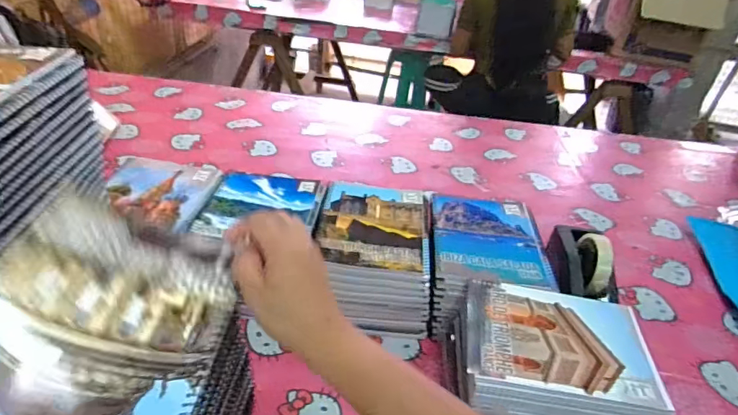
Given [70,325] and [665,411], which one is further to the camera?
[665,411]

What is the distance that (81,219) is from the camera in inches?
13.36

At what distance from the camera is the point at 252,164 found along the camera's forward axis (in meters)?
1.022

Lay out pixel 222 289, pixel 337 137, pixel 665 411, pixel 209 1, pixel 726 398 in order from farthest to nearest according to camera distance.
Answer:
1. pixel 209 1
2. pixel 337 137
3. pixel 726 398
4. pixel 665 411
5. pixel 222 289

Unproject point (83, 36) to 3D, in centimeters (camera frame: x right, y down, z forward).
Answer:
(-98.6, -58.9, 166.1)

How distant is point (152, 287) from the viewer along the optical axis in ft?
1.099

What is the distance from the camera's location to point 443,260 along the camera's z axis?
0.617 metres

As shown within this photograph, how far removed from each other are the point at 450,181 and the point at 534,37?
98.3 centimetres

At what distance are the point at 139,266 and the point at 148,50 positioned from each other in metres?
2.220

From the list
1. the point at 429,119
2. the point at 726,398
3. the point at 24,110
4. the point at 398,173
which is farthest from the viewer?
the point at 429,119

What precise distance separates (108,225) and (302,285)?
150 mm

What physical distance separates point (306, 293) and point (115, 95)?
1162 mm

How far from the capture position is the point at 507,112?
72.56 inches

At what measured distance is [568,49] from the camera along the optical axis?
1892 millimetres

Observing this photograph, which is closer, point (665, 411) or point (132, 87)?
point (665, 411)

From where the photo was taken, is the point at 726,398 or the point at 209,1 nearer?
the point at 726,398

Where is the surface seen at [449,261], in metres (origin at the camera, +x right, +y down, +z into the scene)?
(0.106, 0.072, 0.614)

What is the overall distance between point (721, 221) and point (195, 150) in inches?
44.64

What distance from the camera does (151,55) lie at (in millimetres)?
2262

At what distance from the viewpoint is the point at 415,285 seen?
24.04 inches

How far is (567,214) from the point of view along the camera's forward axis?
0.992 meters

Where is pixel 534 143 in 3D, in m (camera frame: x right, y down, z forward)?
(0.430, -0.164, 1.240)

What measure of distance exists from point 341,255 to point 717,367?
1.829 ft
